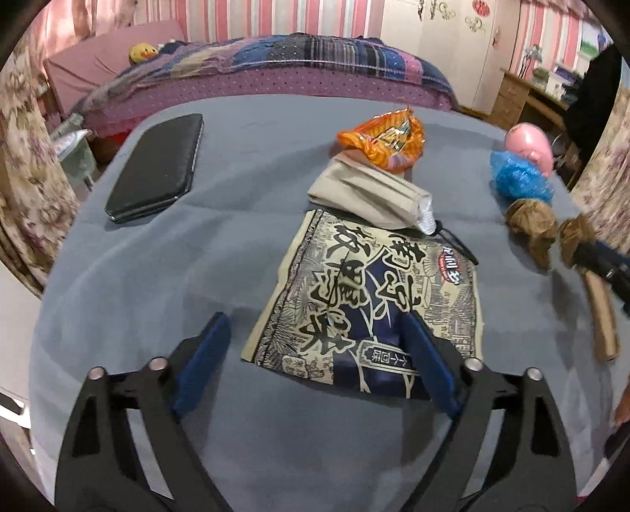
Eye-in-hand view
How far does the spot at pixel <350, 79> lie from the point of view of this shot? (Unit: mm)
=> I'd say 846 millimetres.
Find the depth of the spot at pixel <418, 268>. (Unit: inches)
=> Depth: 4.9 inches.
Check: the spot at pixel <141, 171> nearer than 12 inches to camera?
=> yes
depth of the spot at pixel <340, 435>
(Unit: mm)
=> Maybe 82 millimetres.
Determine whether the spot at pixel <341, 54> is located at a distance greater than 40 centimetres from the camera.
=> yes
